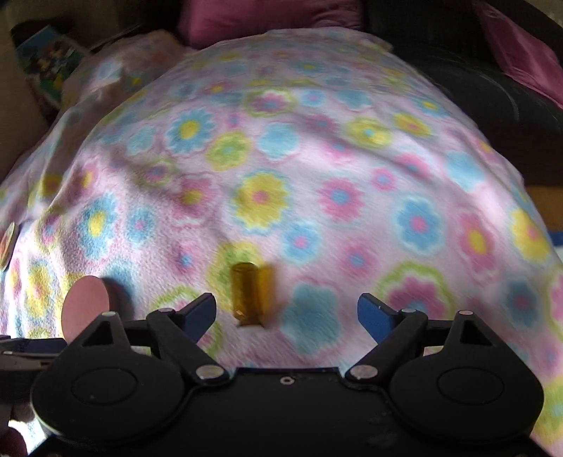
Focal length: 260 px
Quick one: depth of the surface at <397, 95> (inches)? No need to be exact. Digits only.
13
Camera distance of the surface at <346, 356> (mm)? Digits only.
167
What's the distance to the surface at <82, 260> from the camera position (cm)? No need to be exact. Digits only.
21
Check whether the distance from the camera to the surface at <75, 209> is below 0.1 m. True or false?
false
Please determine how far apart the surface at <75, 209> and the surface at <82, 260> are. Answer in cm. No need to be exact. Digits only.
6
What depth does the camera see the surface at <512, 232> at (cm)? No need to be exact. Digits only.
18
